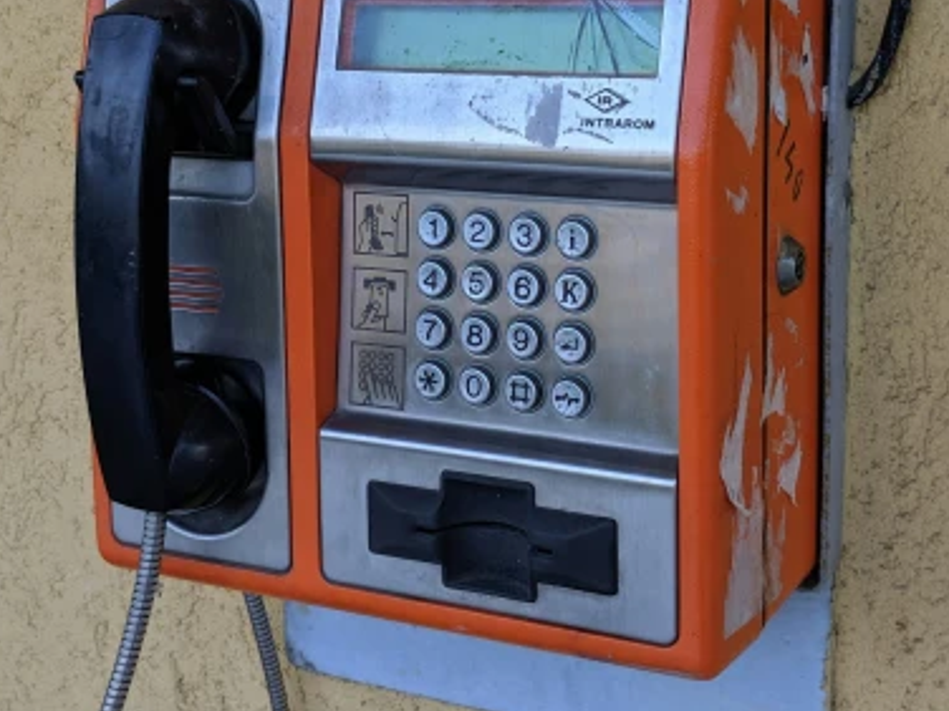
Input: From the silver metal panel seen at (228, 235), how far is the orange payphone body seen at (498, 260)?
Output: 0.117m.
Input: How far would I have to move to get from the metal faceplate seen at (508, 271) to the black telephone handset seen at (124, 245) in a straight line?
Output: 0.151m.
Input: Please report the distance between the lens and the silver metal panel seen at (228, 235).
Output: 0.943m.
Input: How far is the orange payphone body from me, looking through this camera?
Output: 0.901m.
